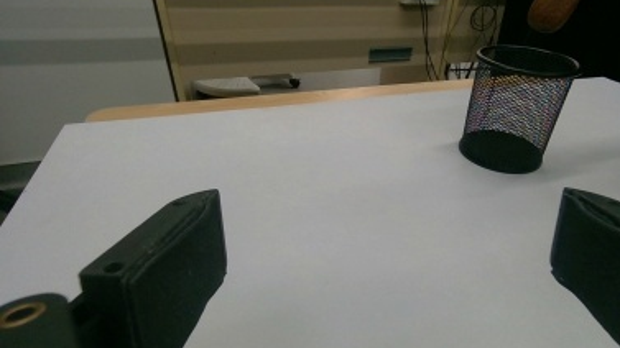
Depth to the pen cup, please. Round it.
29 cm.
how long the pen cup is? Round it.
12 cm.
